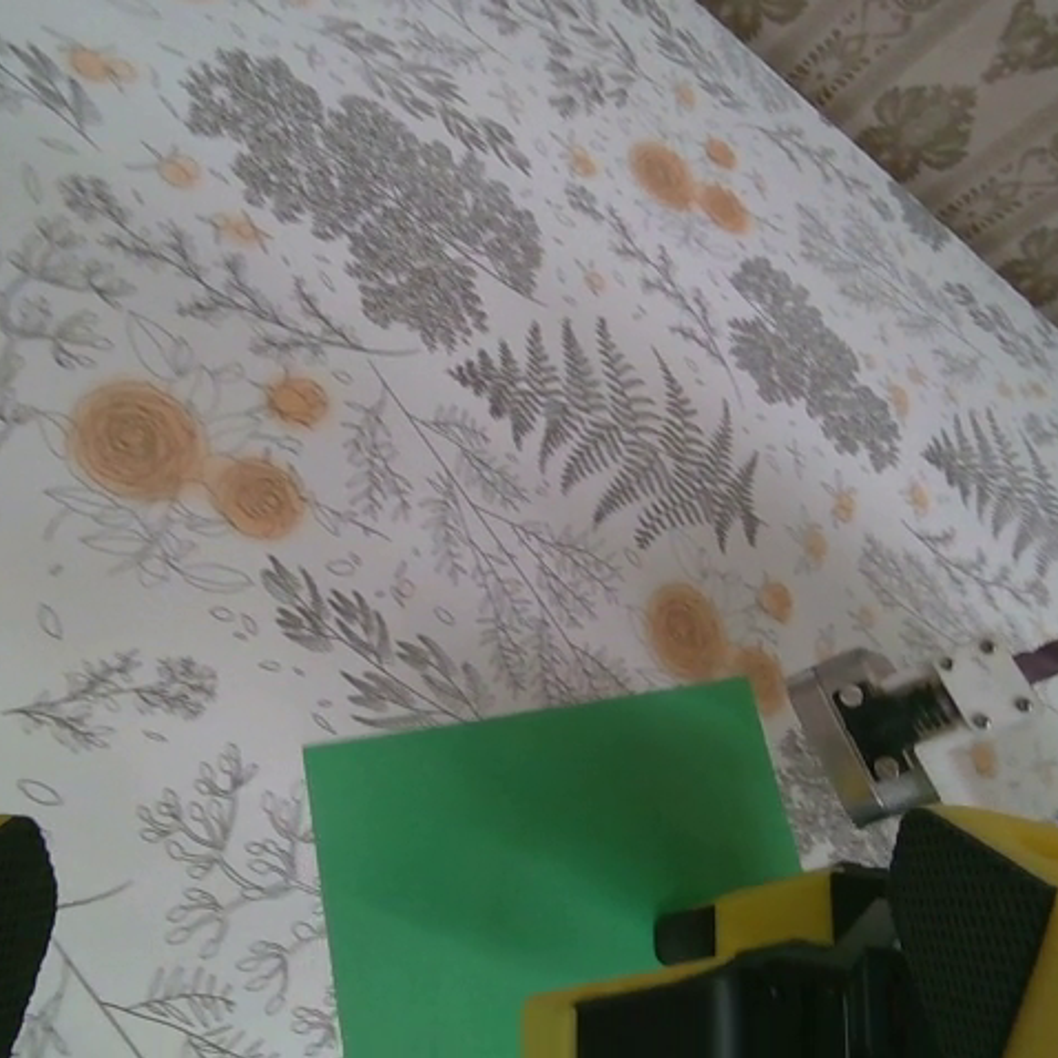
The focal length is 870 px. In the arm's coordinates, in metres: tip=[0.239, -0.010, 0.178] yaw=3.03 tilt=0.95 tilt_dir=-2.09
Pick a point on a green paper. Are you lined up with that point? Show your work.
Green paper: pixel (501, 857)
Spot straight below the gripper: (166, 871)
Gap right in the picture ~ 0.104 m
Gap up in the picture ~ 0.004 m
Picture right, in the arm's axes = (cos(yaw), sin(yaw)) = (cos(3.03), sin(3.03)) = (-0.994, 0.111)
Picture up, in the arm's axes = (-sin(yaw), cos(yaw)) = (-0.111, -0.994)
Move = gap right * picture right + gap up * picture up = 0.104 * (-0.994, 0.111) + 0.004 * (-0.111, -0.994) = (-0.104, 0.008) m
Target = tip + move = (0.239, -0.010) + (-0.104, 0.008) = (0.135, -0.002) m
Length of the move = sqrt((-0.104)**2 + 0.008**2) = 0.104 m
Lined up (within 0.02 m)? 0.104 >= 0.02, so no
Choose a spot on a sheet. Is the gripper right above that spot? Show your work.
Sheet: pixel (246, 381)
Spot straight below the gripper: (166, 871)
Gap right in the picture ~ 0.008 m
Gap up in the picture ~ 0.154 m
Picture right, in the arm's axes = (cos(yaw), sin(yaw)) = (cos(3.03), sin(3.03)) = (-0.994, 0.111)
Picture up, in the arm's axes = (-sin(yaw), cos(yaw)) = (-0.111, -0.994)
Move = gap right * picture right + gap up * picture up = 0.008 * (-0.994, 0.111) + 0.154 * (-0.111, -0.994) = (-0.025, -0.152) m
Target = tip + move = (0.239, -0.010) + (-0.025, -0.152) = (0.214, -0.162) m
Length of the move = sqrt((-0.025)**2 + (-0.152)**2) = 0.154 m
Lined up (within 0.02 m)? 0.154 >= 0.02, so no
